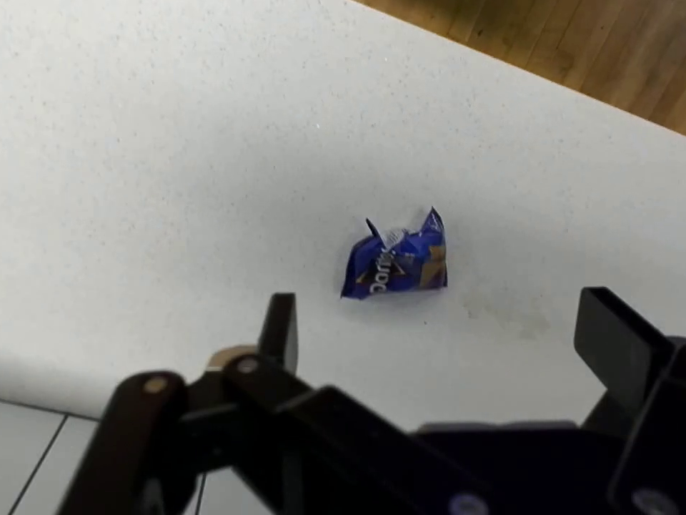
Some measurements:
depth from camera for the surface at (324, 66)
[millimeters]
Around 559 mm.
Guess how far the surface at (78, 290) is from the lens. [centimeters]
It's 64.6 cm away.
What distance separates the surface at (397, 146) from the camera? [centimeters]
Somewhere near 60.1 cm.
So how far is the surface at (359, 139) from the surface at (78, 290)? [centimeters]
Somewhere around 39.3 cm.
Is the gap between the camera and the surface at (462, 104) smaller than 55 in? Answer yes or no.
yes
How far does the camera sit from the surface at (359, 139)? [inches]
It's about 23.4 in away.
